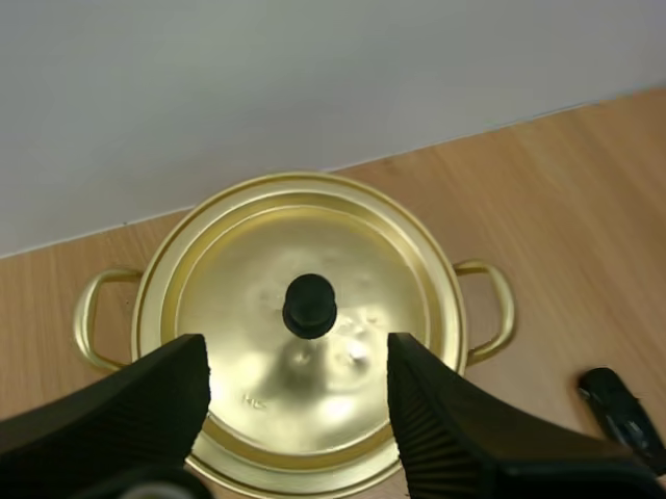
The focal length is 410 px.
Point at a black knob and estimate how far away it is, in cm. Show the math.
Location: (308, 311)
Edges: (310, 274), (310, 338)
Span in pixels = 338 - 274 = 64 px
True span ≈ 3.0 cm
Distance from the camera = focal length × true span / span in pixels = 410 × 3.0 / 64 = 19.2 cm
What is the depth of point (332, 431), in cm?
18.8
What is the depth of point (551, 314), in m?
0.30
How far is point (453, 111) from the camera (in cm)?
32.4
